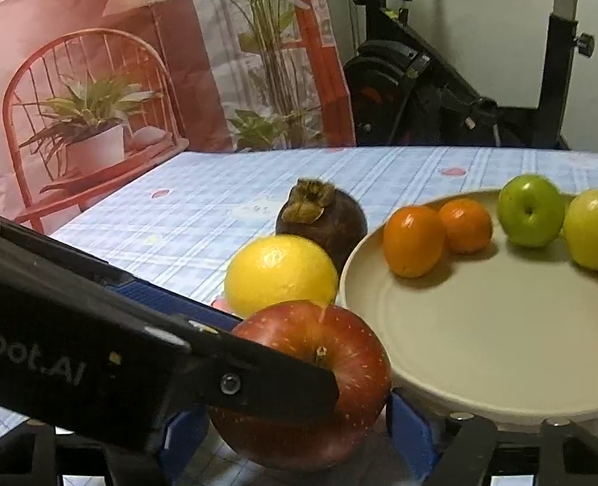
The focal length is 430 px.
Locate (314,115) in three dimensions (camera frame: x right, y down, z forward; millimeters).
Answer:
(46, -368, 1246)

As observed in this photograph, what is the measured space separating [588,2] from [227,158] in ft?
3.480

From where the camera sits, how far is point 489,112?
0.872 metres

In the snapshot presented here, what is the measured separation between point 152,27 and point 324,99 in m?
0.532

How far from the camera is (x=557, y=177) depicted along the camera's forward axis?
355mm

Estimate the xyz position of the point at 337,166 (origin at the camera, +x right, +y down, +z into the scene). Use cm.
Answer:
(4.3, -8.5, 48.5)

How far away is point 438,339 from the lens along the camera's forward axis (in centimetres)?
21.1

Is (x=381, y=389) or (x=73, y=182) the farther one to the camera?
(x=73, y=182)

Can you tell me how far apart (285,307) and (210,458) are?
9.3cm

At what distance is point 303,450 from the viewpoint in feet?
0.392

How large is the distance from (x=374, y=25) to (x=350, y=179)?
99.2cm

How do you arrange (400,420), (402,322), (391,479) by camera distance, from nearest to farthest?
(400,420) → (391,479) → (402,322)

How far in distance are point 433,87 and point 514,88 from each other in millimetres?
304

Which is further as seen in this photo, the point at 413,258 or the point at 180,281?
the point at 180,281

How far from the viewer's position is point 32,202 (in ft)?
2.932

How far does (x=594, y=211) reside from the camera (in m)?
0.209

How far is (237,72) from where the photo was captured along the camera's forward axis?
108.7 cm

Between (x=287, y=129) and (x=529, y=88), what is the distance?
75.1 centimetres

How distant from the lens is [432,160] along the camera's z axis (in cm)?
44.5

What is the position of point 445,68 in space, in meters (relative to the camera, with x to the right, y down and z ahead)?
(0.389, -0.475, 1.079)

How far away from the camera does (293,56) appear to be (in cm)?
115.7

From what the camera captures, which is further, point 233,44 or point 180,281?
point 233,44

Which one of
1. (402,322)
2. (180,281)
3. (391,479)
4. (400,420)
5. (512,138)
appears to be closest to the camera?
(400,420)
